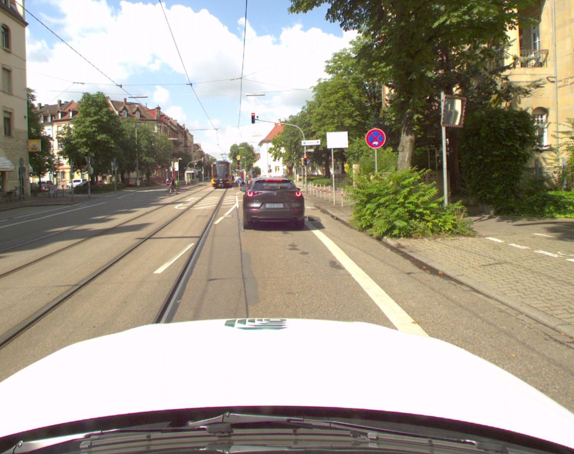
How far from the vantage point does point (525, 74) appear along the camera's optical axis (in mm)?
16711

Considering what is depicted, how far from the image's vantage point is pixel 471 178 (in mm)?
12818

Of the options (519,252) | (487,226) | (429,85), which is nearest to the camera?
(519,252)

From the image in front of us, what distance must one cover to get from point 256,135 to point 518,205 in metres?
54.9

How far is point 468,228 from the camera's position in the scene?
10.0 m

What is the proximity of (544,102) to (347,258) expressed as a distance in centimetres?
1485

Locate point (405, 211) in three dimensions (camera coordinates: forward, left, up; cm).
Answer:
(976, -286, 43)

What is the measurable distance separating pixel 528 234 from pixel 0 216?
22.7m

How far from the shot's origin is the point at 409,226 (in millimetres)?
9508

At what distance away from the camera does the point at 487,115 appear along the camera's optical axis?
12204mm

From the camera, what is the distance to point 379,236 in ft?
32.3

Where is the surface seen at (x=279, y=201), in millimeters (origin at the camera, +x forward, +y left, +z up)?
(10709, 257, 736)

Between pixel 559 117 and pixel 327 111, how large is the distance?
22.0 m

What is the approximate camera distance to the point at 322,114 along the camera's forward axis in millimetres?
37773

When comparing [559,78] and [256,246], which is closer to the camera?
[256,246]

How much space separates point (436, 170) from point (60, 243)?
13.5m

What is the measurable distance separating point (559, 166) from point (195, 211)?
49.2 ft

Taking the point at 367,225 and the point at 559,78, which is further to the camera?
the point at 559,78

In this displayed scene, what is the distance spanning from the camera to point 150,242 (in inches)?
346

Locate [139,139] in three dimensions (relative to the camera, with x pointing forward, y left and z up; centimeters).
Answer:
(6565, 2723, 1571)

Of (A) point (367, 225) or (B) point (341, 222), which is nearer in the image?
(A) point (367, 225)

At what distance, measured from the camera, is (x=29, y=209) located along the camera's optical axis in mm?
22452

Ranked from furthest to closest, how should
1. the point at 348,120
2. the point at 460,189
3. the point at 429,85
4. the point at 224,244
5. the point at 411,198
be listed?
the point at 348,120 > the point at 460,189 > the point at 429,85 > the point at 411,198 > the point at 224,244
